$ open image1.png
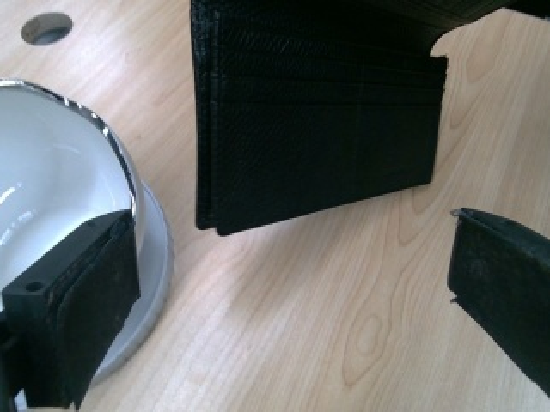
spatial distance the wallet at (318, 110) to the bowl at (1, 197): 19.1 cm
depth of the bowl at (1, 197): 21.2 cm
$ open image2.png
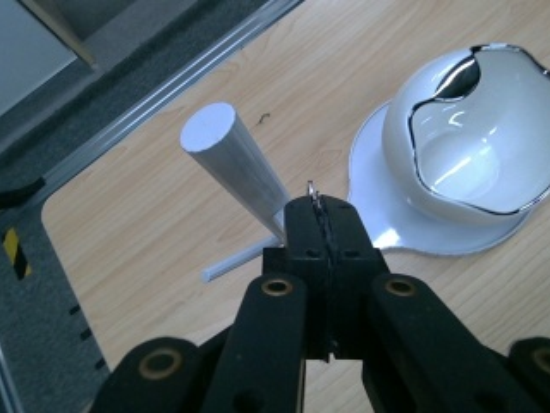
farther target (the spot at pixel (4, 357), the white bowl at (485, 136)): the spot at pixel (4, 357)
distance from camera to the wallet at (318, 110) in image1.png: 17.6 cm
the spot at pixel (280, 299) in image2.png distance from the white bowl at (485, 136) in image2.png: 33.6 cm
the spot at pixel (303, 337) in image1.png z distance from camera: 22.5 cm
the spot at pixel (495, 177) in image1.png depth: 28.4 cm
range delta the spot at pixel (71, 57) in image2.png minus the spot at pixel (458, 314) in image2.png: 94.4 cm
